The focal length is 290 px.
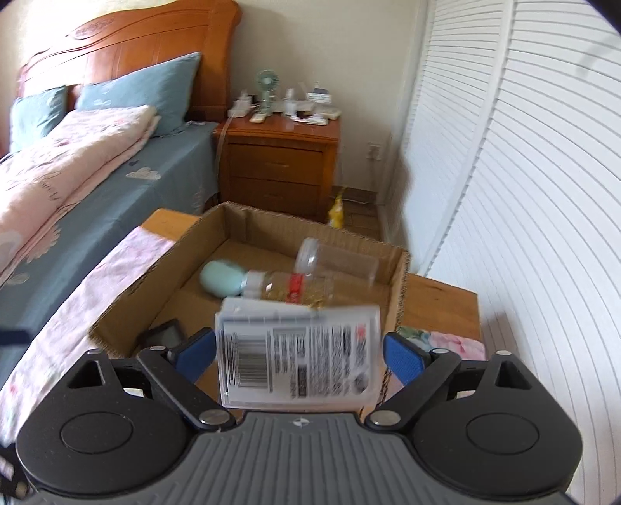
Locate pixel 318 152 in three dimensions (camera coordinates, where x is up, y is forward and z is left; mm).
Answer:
(422, 1013, -67)

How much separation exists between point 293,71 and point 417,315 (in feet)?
4.112

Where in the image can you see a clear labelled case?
[297, 352]

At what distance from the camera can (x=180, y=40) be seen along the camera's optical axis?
35.95 inches

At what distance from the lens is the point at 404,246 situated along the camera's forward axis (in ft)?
3.757

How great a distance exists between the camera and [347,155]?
4.615 feet

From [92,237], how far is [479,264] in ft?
2.795

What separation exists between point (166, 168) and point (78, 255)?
16.24 inches

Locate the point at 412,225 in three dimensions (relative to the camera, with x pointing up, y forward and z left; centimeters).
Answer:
(16.1, 106.1, -43.5)

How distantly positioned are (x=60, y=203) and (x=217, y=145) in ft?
2.101

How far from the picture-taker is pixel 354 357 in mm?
125

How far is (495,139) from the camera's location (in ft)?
1.487

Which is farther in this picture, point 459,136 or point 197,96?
point 197,96

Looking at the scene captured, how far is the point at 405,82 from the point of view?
1.083 metres

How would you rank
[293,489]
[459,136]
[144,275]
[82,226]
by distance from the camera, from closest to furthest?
1. [293,489]
2. [144,275]
3. [82,226]
4. [459,136]

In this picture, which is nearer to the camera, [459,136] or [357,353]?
[357,353]

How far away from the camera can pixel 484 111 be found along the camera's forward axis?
48.1cm

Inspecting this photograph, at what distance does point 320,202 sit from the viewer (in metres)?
1.180

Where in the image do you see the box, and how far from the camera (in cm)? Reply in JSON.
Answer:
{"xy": [155, 272], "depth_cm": 28.4}
